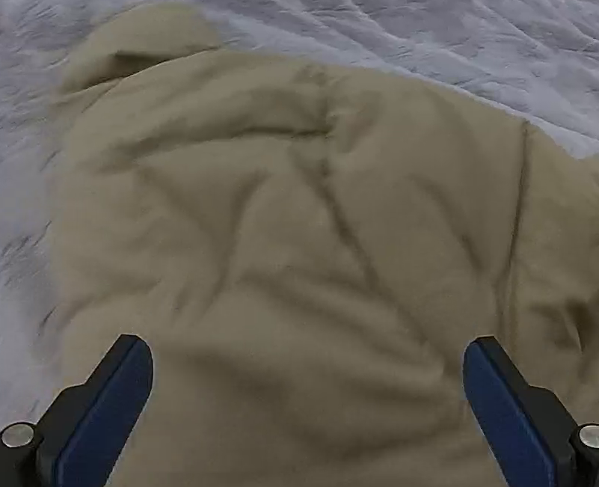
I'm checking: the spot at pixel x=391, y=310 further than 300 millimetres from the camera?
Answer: No.
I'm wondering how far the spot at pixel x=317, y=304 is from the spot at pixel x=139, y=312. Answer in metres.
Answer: About 0.060 metres.
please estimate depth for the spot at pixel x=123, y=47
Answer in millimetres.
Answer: About 208 millimetres.
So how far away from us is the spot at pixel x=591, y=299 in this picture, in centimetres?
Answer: About 15.1 centimetres.
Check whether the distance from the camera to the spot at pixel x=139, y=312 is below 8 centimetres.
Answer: No.
